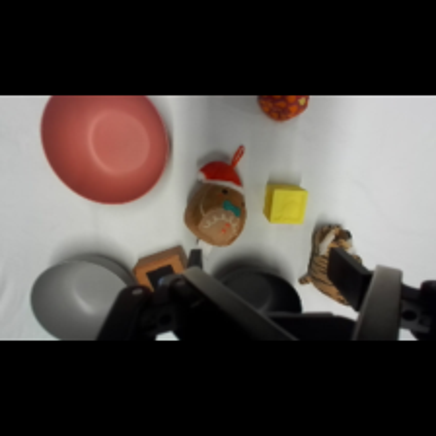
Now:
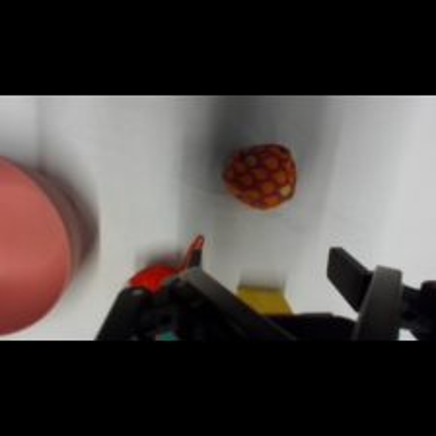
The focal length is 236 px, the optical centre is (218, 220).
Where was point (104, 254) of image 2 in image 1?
[176, 160]
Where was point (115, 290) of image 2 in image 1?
[184, 188]
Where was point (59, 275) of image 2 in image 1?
[150, 173]
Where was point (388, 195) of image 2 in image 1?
[371, 110]
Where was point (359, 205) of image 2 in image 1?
[350, 118]
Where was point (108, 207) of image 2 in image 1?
[179, 126]
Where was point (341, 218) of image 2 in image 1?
[338, 129]
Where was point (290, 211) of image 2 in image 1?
[303, 124]
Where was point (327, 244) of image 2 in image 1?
[329, 148]
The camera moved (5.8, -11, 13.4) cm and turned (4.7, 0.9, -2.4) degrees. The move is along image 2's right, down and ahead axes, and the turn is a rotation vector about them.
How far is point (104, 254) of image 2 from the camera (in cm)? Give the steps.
Match in image 1: (176, 160)
Lens distortion: small
Corrected for the turn = (176, 160) rotated by (-4.7, -0.9, 2.4) degrees = (175, 178)
Parallax in y = 178 - 254 = -76 px
Pixels from centre = 178 - 220 = -42 px
Depth = (focal length * move down - pixels from centre * move ahead) / parallax = (236 * (-11) - (-42) * 13.4) / (-76) = (-2596 - (-562.8)) / (-76) = -2033.2 / (-76) = 26.8 cm
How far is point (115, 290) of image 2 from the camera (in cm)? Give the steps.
Match in image 1: (184, 188)
Lens distortion: small
Corrected for the turn = (184, 188) rotated by (-4.7, -0.9, 2.4) degrees = (181, 206)
Parallax in y = 206 - 290 = -84 px
Pixels from centre = 206 - 220 = -14 px
Depth = (focal length * move down - pixels from centre * move ahead) / parallax = (236 * (-11) - (-14) * 13.4) / (-84) = (-2596 - (-187.6)) / (-84) = -2408.4 / (-84) = 28.7 cm
